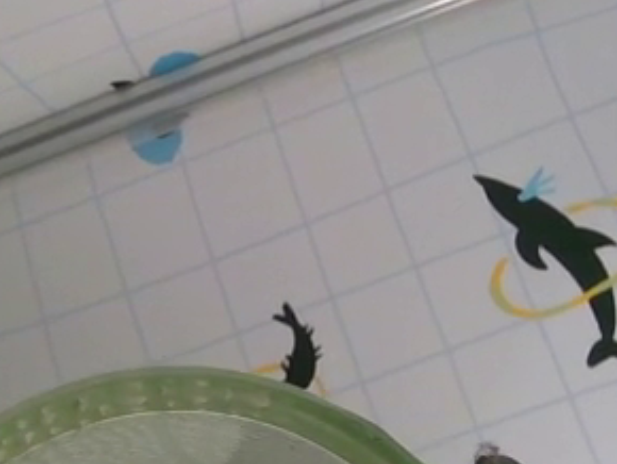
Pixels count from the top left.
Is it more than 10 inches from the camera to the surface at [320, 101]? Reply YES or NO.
YES
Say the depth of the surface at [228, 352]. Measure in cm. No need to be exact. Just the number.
72
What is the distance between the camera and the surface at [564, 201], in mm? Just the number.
735
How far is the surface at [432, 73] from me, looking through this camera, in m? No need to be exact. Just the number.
0.75
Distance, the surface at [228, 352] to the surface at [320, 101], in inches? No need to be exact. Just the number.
9
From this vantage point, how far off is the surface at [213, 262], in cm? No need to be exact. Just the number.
73
